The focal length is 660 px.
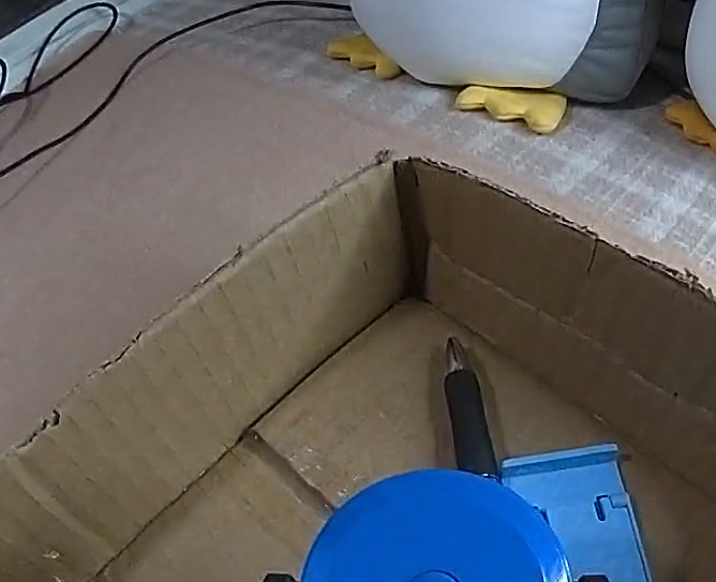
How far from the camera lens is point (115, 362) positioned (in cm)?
17.2

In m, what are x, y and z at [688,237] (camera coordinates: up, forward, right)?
(0.028, 0.260, 0.140)

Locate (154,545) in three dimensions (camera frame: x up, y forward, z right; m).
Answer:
(-0.079, 0.197, -0.068)

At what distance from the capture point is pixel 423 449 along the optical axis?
20.2 cm

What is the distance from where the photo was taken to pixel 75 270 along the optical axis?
0.998 feet

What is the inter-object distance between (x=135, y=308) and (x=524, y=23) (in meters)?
0.222

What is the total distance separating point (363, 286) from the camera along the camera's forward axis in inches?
9.00

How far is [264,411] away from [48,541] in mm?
85

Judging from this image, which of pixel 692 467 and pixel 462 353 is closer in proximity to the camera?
pixel 692 467

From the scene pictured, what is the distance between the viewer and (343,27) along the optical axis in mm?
433

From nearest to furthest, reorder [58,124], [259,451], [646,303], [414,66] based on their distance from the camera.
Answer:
1. [646,303]
2. [259,451]
3. [414,66]
4. [58,124]

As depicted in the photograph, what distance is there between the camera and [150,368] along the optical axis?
0.181m

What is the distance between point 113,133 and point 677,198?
32.0 cm

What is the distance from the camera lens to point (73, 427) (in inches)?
6.66

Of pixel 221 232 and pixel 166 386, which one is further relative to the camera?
pixel 221 232

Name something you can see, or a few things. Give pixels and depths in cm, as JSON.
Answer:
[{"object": "box", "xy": [215, 363], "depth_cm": 19.8}]

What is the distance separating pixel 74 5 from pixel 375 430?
0.525m

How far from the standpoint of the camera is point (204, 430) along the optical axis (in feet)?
0.675
